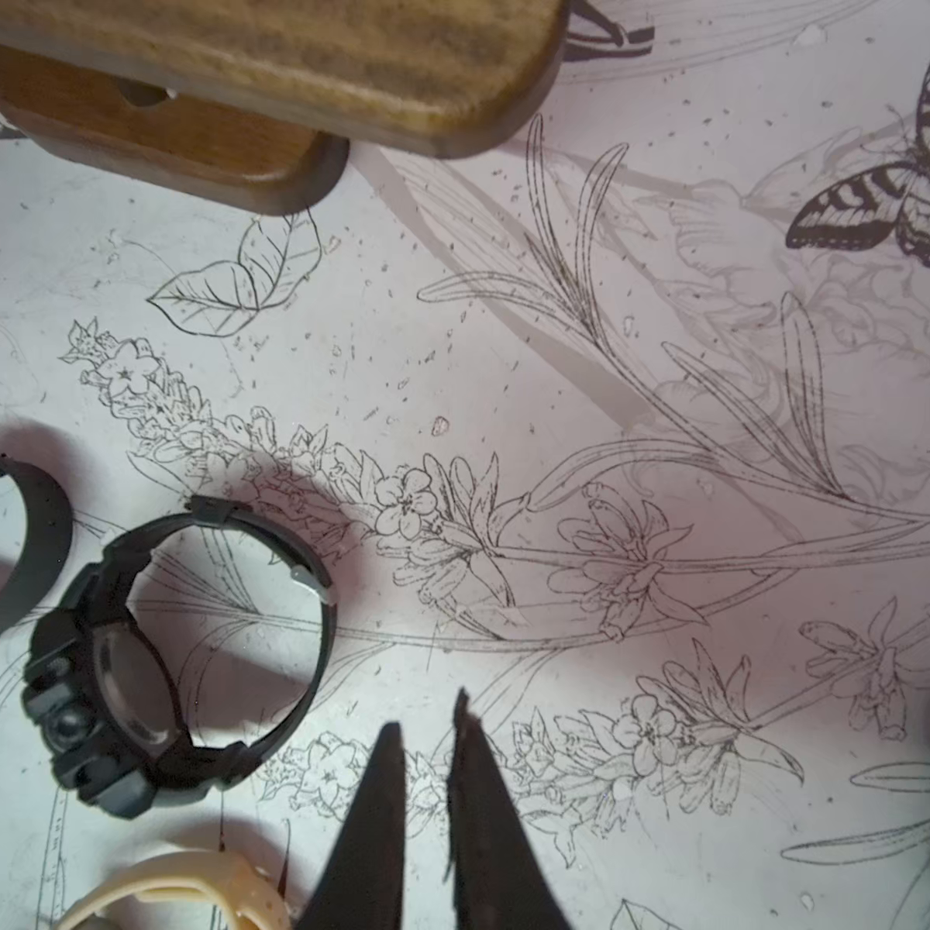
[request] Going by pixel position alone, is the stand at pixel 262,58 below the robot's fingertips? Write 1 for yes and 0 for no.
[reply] 0.
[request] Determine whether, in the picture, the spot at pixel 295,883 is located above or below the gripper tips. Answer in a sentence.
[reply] In the picture, the spot at pixel 295,883 is below the gripper tips.
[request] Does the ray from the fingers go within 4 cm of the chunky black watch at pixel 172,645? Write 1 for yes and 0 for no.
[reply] 0
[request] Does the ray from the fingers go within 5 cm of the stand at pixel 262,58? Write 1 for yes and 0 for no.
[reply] 0
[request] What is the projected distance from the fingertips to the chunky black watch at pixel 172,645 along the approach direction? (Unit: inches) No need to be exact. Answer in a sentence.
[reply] For the fingertips to be even with the chunky black watch at pixel 172,645, the arm must advance 3 in.
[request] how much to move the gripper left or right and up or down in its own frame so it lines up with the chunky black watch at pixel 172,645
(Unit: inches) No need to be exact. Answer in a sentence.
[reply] Aligning the claw with the chunky black watch at pixel 172,645 in the gripper's own frame takes 3 in left and 2 in down.
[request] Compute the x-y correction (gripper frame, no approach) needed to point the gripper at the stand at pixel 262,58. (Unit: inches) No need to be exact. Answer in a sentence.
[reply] The in-plane displacement from the gripper axis to the stand at pixel 262,58 amounts to 1 in left and 4 in up.
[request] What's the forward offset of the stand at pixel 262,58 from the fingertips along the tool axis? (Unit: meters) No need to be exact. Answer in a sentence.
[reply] To be level with the stand at pixel 262,58, the gripper must still advance 0.07 m.
